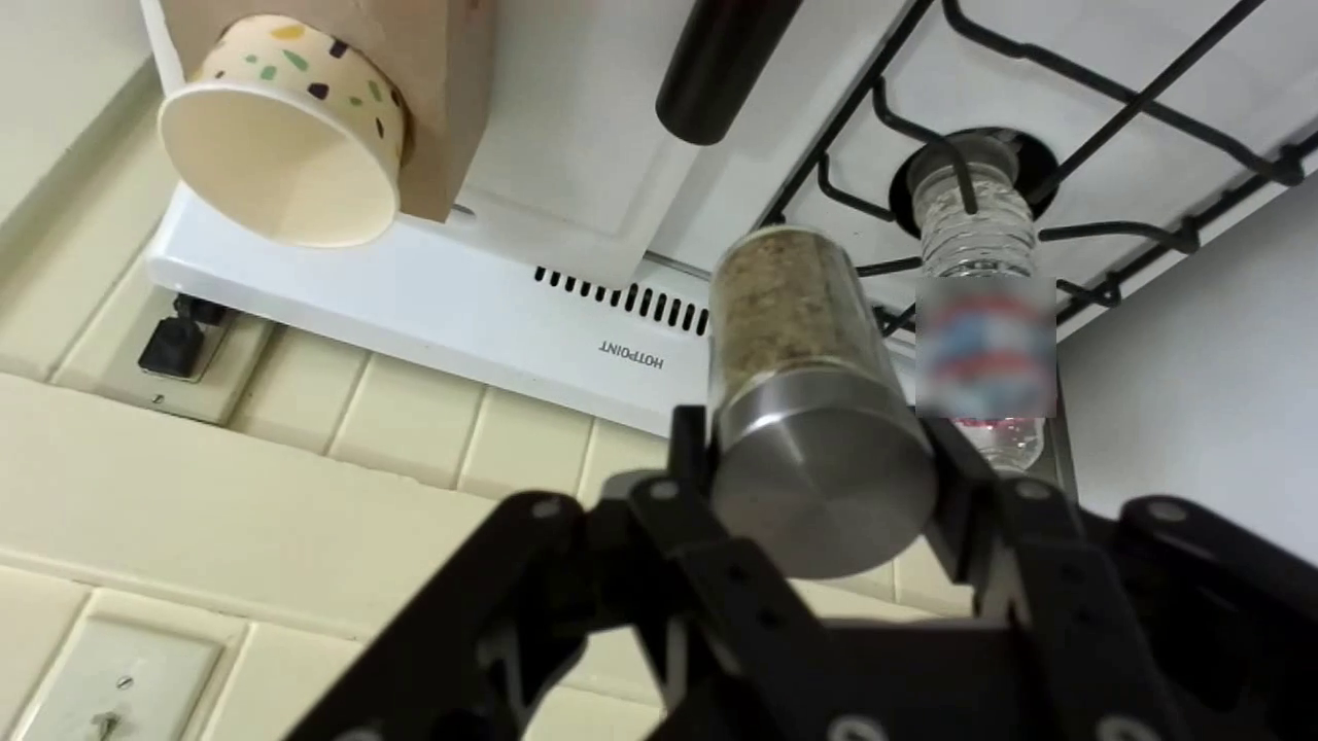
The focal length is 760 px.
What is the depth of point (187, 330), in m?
0.487
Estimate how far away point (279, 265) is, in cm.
47.6
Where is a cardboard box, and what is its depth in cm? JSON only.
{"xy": [423, 39], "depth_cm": 28.0}
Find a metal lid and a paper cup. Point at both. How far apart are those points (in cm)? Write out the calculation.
Metal lid: pixel (826, 482), depth ~ 14.4 cm
Paper cup: pixel (285, 119), depth ~ 27.6 cm
Offset in the image plane ~ 20.3 cm
Depth offset = 27.6 - 14.4 = 13.2 cm
Straight-line distance = sqrt(offset in the image plane**2 + depth offset**2) = sqrt(20.3**2 + 13.2**2) = 24.2 cm
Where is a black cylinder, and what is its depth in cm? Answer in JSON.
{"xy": [725, 78], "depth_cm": 32.9}
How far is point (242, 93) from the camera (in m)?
0.262
